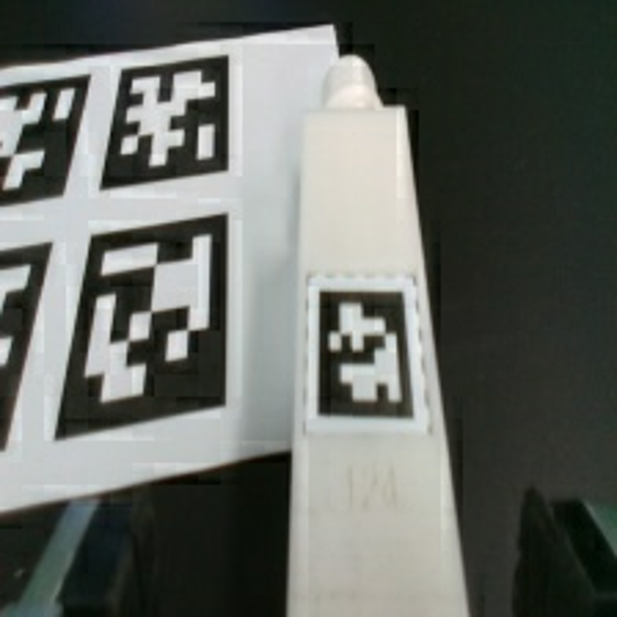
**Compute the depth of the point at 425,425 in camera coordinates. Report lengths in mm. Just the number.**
87

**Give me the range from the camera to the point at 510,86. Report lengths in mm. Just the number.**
186

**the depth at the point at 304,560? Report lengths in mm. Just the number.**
77

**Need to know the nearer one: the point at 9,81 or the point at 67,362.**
point at 67,362

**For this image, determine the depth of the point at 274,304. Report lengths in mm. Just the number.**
140

